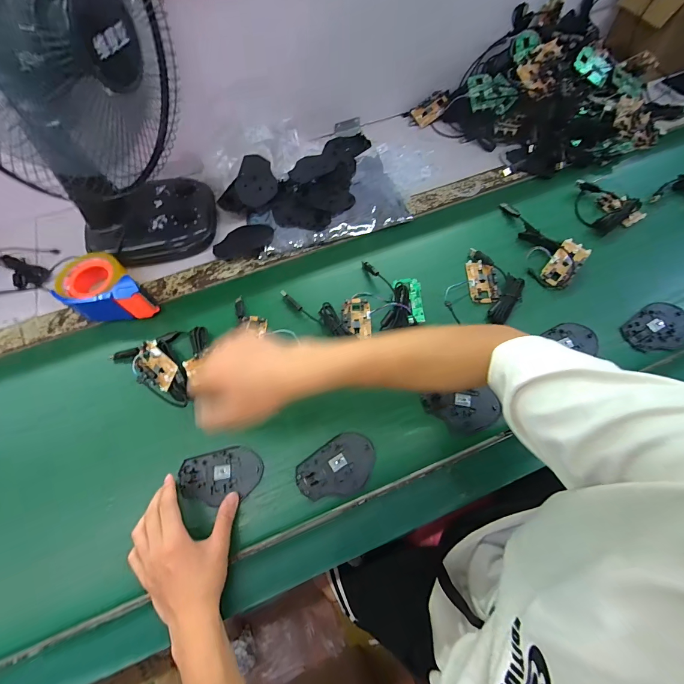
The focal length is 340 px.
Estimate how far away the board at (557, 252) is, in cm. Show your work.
Endpoints: (498, 206), (589, 256)
Actual size ≈ 17.8 cm
Size in the image = √((589 − 498)² + (256 − 206)²) = 104 px
Distance from the camera = focal length × actual size / size in the image = 340 × 17.8 / 104 = 58.2 cm
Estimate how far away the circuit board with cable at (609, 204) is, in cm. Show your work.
Endpoints: (577, 194), (644, 218)
Actual size ≈ 12.9 cm
Size in the image = √((644 − 577)² + (218 − 194)²) = 71 px
Distance from the camera = focal length × actual size / size in the image = 340 × 12.9 / 71 = 61.8 cm
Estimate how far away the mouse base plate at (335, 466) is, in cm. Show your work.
Endpoints: (296, 467), (374, 467)
Actual size ≈ 10.4 cm
Size in the image = 374 − 296 = 78 px
Distance from the camera = focal length × actual size / size in the image = 340 × 10.4 / 78 = 45.3 cm
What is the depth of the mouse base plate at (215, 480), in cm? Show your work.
Endpoints: (178, 488), (263, 465)
Actual size ≈ 11.9 cm
Size in the image = √((263 − 178)² + (488 − 465)²) = 88 px
Distance from the camera = focal length × actual size / size in the image = 340 × 11.9 / 88 = 46.0 cm
